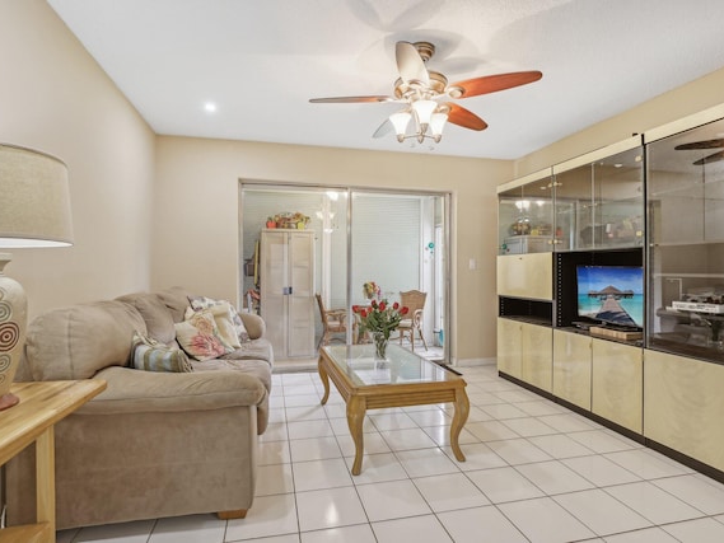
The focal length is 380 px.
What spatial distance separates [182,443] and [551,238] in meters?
3.27

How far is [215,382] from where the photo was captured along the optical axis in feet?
5.55

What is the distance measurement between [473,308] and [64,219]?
13.9 feet

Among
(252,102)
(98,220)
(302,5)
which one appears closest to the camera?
(302,5)

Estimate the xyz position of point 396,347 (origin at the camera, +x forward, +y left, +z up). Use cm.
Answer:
(329, -29, -65)

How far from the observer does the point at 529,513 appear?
73.7 inches

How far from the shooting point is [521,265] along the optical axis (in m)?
3.86

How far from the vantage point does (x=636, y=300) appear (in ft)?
9.21

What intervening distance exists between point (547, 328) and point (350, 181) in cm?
252

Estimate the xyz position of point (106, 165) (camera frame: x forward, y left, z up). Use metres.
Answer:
(2.67, 1.83, 0.75)

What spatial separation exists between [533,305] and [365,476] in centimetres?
290

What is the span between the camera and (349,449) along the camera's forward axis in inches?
97.9

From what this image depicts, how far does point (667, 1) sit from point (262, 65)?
2.28 metres

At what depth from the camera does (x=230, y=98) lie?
3036mm

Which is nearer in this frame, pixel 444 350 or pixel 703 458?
pixel 703 458

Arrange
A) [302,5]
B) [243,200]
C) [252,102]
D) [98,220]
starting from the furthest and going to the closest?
[243,200] > [252,102] > [98,220] > [302,5]

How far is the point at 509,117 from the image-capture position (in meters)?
3.46

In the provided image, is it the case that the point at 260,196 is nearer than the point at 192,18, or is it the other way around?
the point at 192,18

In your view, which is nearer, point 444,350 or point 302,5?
point 302,5

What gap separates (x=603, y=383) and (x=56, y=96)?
4.00m

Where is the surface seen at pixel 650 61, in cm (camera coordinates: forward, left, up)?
(256, -187, 136)

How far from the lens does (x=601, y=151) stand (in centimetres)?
299

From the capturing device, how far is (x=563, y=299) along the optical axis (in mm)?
3450
